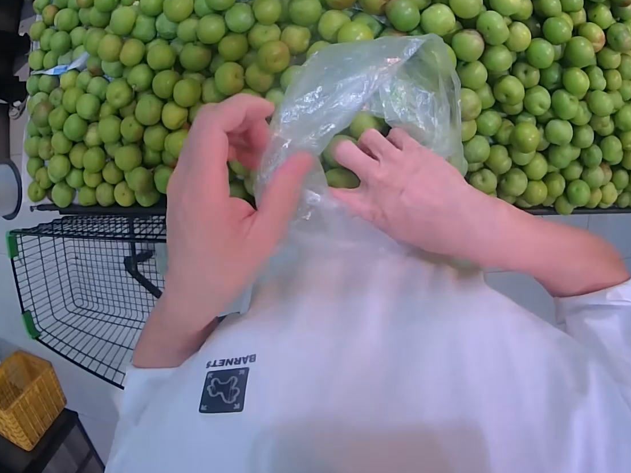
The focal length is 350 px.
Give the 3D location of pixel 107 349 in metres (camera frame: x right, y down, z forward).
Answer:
(-0.649, 0.361, 0.911)

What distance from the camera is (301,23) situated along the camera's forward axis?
0.34 m

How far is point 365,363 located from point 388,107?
8.43 inches

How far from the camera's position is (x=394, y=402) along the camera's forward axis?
177 mm

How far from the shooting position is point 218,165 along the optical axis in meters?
0.18

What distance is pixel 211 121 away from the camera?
17.2cm

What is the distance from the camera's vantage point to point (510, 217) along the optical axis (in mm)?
249

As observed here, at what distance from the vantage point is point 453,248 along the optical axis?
0.27 meters

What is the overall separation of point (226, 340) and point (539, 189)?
0.44 metres

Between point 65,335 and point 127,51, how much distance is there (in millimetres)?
977

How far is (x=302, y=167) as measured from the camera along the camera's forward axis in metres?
0.22

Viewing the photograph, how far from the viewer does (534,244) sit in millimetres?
249

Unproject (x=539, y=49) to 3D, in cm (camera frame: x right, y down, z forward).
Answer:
(25.7, -21.1, 29.9)

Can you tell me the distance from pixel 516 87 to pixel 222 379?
420mm

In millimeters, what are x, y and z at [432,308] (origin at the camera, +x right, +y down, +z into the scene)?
(83, 53, 238)

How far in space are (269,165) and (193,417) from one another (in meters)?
0.17

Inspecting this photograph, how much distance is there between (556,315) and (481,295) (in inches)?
5.26

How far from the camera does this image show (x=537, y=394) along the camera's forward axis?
0.17 meters
